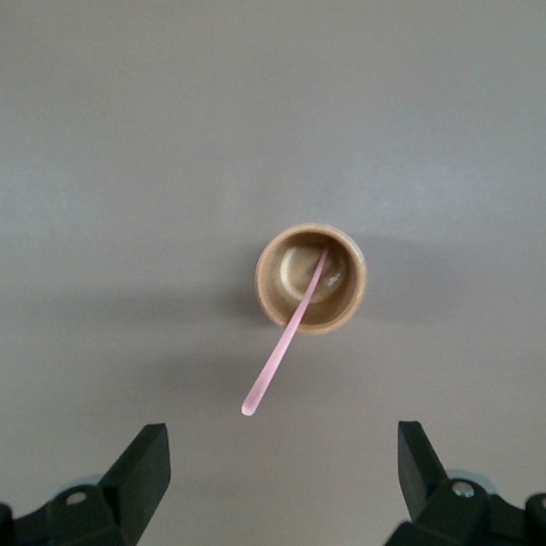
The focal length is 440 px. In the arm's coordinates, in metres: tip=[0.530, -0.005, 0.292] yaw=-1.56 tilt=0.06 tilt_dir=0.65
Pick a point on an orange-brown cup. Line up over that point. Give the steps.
Orange-brown cup: pixel (288, 261)
Spot straight below the gripper: (309, 315)
Error right in the picture: about -0.017 m
Error up in the picture: about 0.057 m
Picture right, in the arm's axes = (cos(yaw), sin(yaw)) = (cos(-1.56), sin(-1.56)) = (0.011, -1.000)
Picture up, in the arm's axes = (-sin(yaw), cos(yaw)) = (1.000, 0.011)
Move = error right * picture right + error up * picture up = -0.017 * (0.011, -1.000) + 0.057 * (1.000, 0.011) = (0.057, 0.018) m
New position = tip + move = (0.530, -0.005) + (0.057, 0.018) = (0.587, 0.013) m
Distance to move = sqrt(0.057^2 + 0.018^2) = 0.060 m
Lined up to begin with (within 0.02 m)? 0.060 >= 0.02, so no
